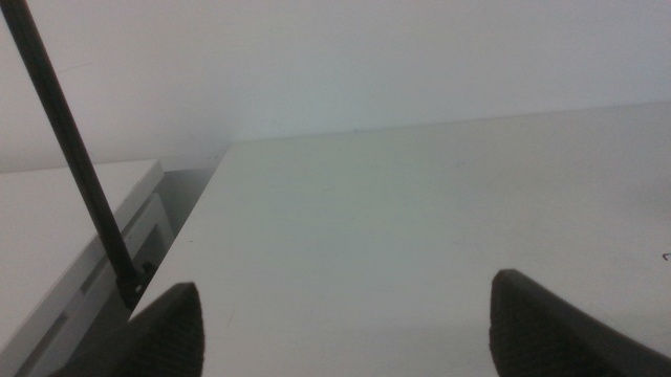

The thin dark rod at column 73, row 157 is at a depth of 43.1 cm.
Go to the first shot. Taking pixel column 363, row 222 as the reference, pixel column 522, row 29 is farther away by 12.4 cm.
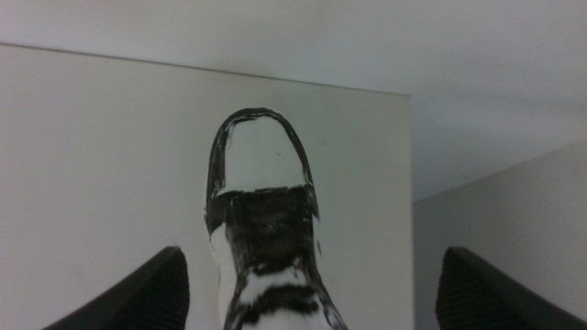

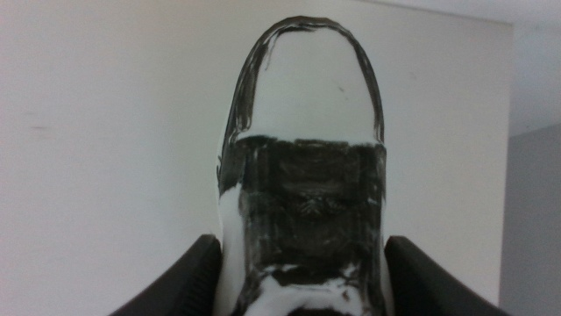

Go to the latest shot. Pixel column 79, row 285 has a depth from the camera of 18.3 cm.
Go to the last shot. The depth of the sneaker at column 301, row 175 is 9.0 cm.
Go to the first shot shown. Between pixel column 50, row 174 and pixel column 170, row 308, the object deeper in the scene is pixel column 50, row 174.
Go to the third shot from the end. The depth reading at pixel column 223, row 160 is 62.4 cm.
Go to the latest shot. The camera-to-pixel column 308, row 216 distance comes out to 8.8 cm.
